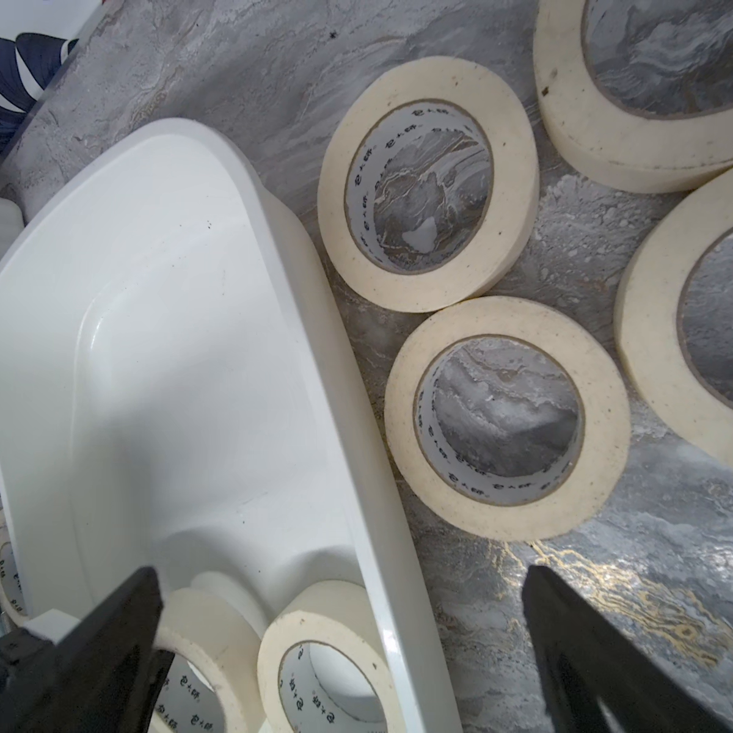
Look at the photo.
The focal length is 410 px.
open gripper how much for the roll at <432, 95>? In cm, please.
Approx. 11.5 centimeters.
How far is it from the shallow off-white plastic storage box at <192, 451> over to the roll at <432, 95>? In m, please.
Approx. 0.300 meters.
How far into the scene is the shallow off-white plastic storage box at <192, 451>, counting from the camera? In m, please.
Approx. 0.350 meters.
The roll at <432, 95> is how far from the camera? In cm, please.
Approx. 20.4 centimeters.
